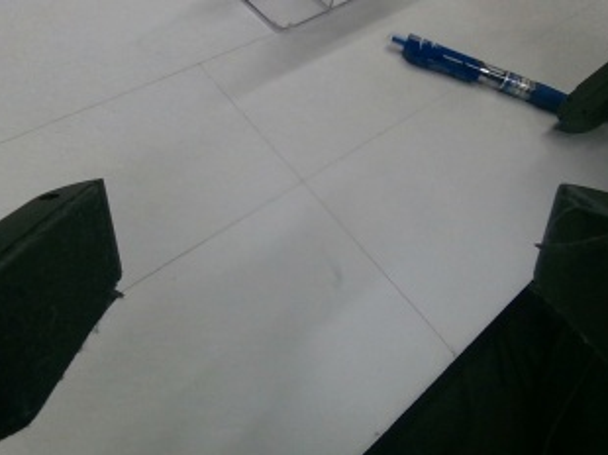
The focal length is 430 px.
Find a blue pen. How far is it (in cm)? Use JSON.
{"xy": [426, 53], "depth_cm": 26.4}
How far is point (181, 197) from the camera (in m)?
0.20
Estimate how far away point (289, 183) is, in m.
0.21
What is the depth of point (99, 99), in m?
0.21
